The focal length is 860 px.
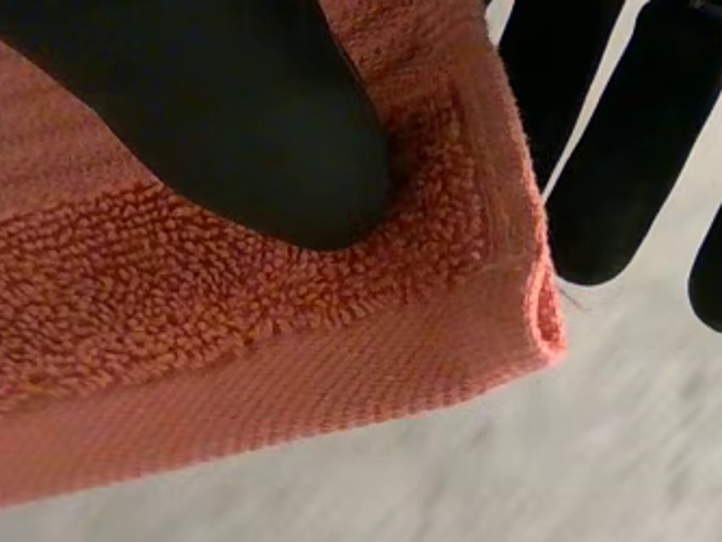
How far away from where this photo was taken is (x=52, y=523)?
0.509 m

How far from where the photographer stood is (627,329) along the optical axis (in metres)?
0.635

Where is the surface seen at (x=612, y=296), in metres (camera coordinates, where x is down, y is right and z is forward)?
(0.020, 0.193, 0.634)

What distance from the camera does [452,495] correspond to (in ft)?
1.910

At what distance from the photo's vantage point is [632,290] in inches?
25.19

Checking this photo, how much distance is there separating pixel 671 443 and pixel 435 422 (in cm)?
20.3

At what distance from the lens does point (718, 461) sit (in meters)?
0.653

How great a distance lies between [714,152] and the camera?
0.676m

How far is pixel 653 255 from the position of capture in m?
0.649

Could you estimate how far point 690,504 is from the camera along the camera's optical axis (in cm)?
64.1

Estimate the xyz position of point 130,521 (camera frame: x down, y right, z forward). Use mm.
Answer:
(149, -135, 521)

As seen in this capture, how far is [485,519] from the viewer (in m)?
0.588

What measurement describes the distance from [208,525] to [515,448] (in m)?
0.216

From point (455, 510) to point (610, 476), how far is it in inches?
5.12

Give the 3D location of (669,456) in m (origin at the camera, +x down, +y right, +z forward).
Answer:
(0.146, 0.241, 0.639)
